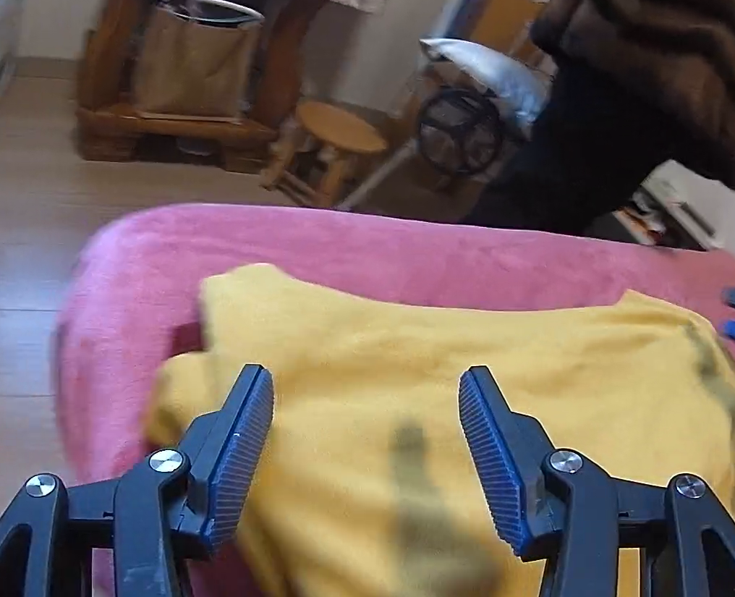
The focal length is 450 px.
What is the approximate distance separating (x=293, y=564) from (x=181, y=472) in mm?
56

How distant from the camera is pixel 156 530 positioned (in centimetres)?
5.9

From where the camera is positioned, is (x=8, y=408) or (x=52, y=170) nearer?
(x=8, y=408)

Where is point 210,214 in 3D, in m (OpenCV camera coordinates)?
(-0.099, -0.051, 0.265)

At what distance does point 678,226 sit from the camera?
1301mm

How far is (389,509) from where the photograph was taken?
0.122 meters

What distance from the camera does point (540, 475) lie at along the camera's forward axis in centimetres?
7.7

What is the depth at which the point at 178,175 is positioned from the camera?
991mm

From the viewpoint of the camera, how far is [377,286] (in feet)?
0.926

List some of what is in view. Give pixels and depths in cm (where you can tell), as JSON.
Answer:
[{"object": "yellow garment", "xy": [438, 384]}, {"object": "brown fur coat", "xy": [676, 15], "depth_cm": 41.9}, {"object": "wooden side table", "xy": [199, 44]}, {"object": "wooden stool", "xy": [336, 138], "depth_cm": 101.2}, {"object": "pink blanket", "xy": [438, 254], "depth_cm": 33.3}]

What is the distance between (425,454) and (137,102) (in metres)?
1.029

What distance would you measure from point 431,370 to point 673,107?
563 mm

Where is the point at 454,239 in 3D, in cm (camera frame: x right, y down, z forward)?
(7.1, -4.7, 35.7)

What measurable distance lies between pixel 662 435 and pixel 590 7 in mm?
612

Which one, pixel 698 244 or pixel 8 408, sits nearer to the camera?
pixel 8 408

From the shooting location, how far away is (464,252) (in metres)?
0.352

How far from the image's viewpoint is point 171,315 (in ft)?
0.659

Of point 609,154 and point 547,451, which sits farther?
point 609,154
